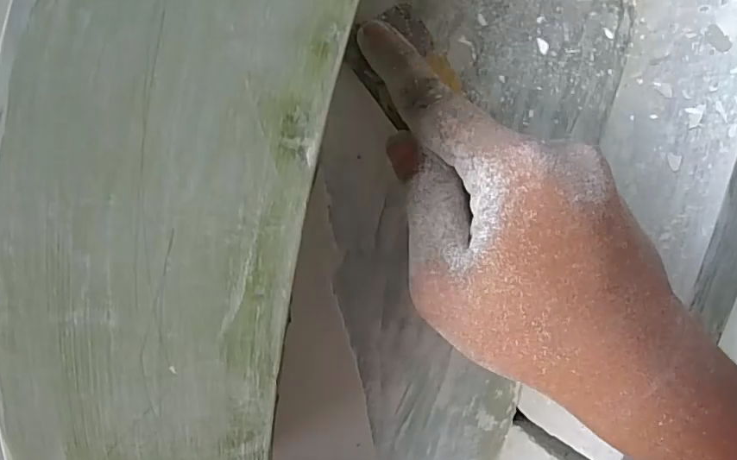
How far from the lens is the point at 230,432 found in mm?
131

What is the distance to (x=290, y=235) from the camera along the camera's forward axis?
0.127 metres

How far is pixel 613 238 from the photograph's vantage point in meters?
0.160

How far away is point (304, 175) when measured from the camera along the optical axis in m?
0.124

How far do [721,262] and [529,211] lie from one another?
0.157m

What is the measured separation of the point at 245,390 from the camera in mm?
131

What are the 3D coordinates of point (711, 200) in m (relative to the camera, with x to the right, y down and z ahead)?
(0.167, -0.022, 0.225)

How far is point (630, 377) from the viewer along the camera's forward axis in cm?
15.2

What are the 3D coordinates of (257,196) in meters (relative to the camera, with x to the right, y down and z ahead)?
(-0.025, -0.008, 0.120)

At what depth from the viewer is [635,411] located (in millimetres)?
153

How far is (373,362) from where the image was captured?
0.255m

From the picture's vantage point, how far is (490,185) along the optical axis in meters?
0.165

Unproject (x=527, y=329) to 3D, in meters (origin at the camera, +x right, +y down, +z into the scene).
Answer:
(0.049, 0.031, 0.158)
